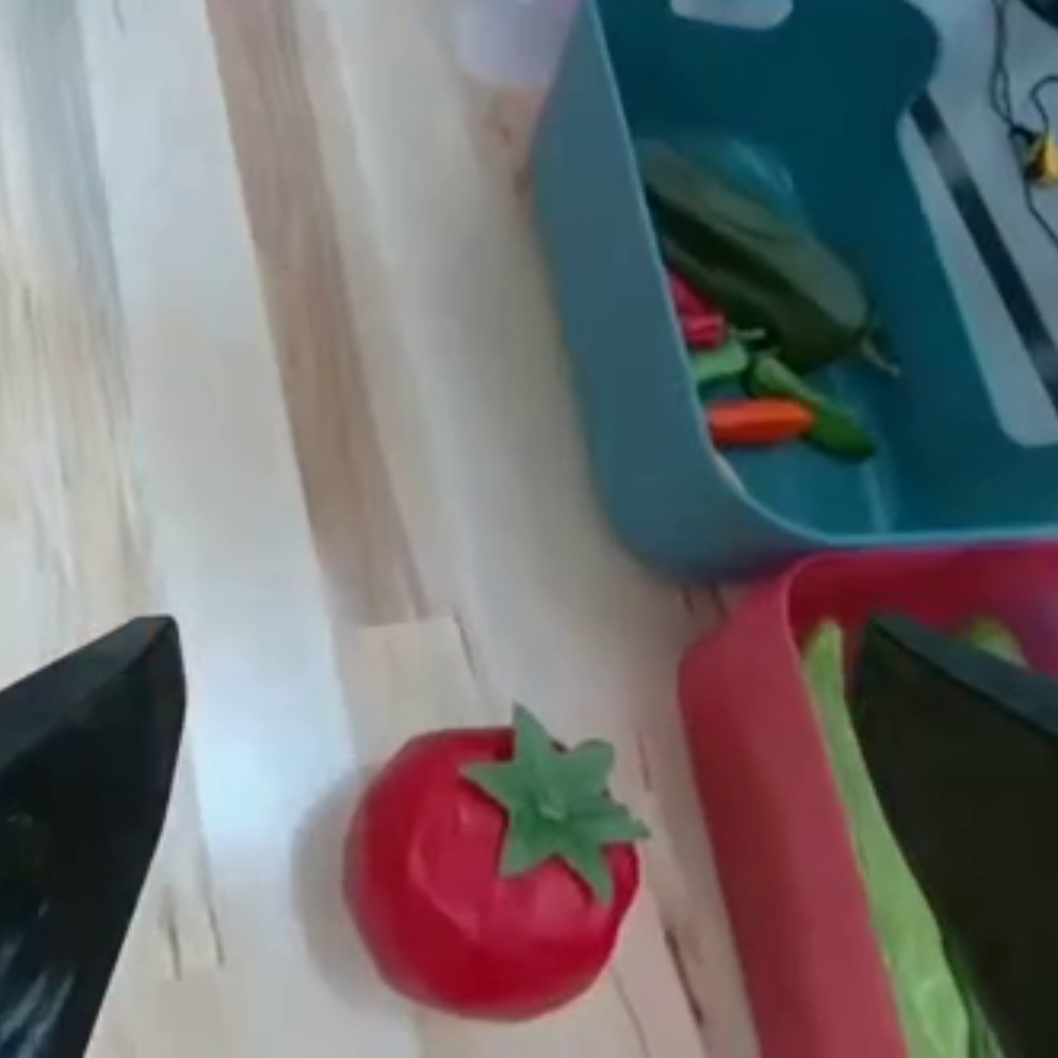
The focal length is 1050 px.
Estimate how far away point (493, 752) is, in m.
0.24
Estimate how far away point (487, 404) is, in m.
0.34
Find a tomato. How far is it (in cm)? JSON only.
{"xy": [490, 871], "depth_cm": 21.9}
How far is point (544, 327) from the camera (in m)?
0.36
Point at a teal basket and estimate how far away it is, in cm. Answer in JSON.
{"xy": [890, 228], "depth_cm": 37.4}
